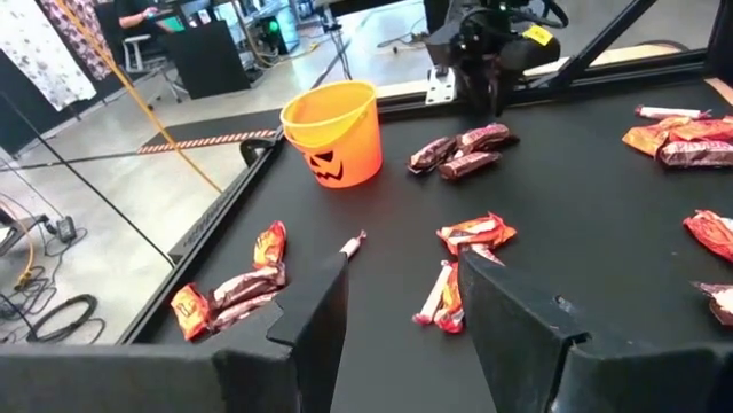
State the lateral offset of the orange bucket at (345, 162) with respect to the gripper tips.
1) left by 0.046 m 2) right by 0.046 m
1
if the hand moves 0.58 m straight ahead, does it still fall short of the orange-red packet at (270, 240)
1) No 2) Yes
1
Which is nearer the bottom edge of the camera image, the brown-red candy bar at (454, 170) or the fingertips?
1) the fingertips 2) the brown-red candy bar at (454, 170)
1
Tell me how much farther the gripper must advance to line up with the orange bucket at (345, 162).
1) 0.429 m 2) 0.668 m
1
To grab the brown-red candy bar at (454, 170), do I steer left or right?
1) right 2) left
1
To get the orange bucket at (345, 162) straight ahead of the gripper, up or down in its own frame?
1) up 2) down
2
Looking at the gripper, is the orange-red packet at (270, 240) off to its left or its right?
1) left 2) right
1
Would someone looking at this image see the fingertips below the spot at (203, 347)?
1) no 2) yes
1
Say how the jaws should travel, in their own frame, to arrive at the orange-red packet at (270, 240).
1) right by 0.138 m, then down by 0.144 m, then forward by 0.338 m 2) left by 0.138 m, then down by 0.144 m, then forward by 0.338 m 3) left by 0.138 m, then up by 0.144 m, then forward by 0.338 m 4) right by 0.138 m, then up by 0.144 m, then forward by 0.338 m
2
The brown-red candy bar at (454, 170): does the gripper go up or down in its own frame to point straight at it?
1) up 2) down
2
